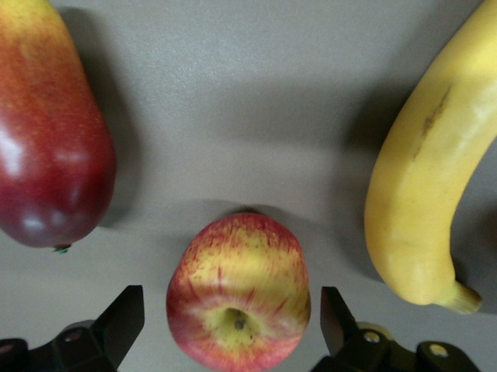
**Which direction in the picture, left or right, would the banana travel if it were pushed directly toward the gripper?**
Left

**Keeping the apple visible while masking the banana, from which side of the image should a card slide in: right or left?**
Right

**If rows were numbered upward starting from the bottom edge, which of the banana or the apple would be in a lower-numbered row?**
The apple

